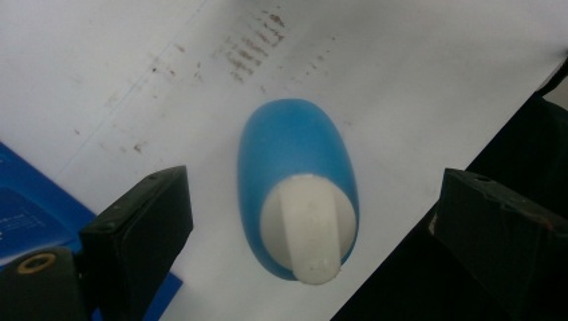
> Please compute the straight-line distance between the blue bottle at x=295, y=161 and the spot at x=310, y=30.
20.9 centimeters.
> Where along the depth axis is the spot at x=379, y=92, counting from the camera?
28.6 centimeters.
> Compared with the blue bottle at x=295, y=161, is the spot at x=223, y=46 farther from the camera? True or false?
True.
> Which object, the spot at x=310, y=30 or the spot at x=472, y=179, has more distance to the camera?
The spot at x=310, y=30.
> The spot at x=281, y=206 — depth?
9.4 centimeters.
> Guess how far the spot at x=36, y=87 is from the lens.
27.0 centimeters.
